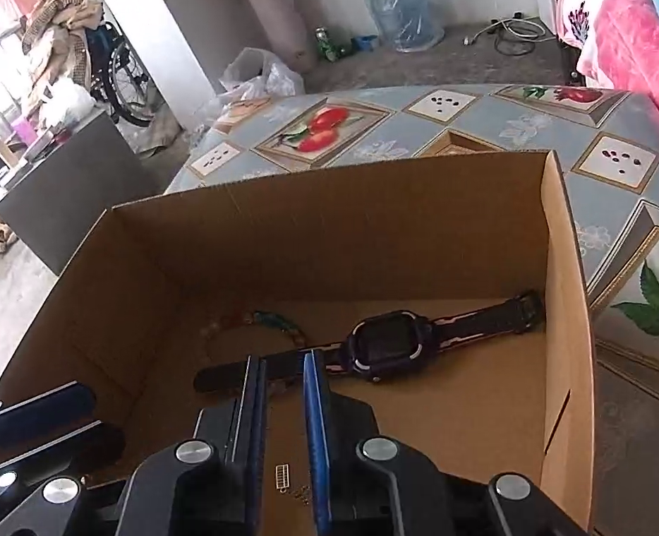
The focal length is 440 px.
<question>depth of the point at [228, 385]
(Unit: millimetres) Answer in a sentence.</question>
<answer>The z-distance from the camera to the point at [228, 385] is 284 millimetres.</answer>
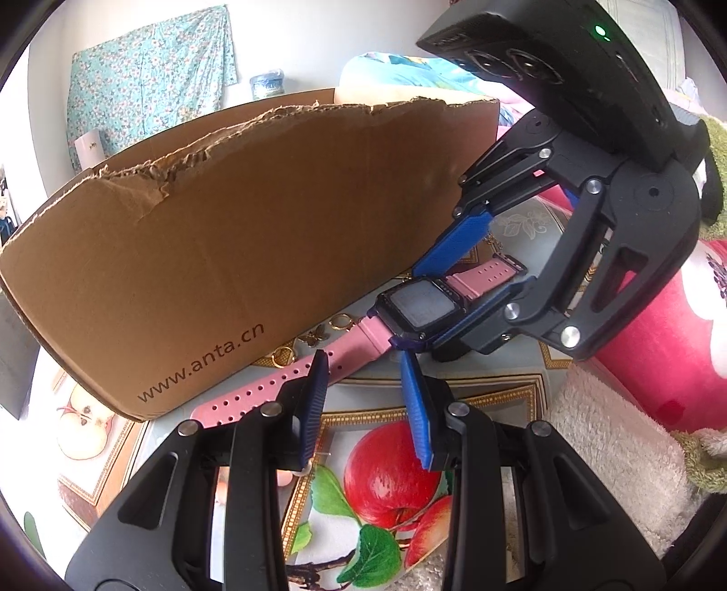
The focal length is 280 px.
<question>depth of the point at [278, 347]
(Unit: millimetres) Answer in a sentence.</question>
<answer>The z-distance from the camera to the point at [278, 347] is 142 millimetres.</answer>
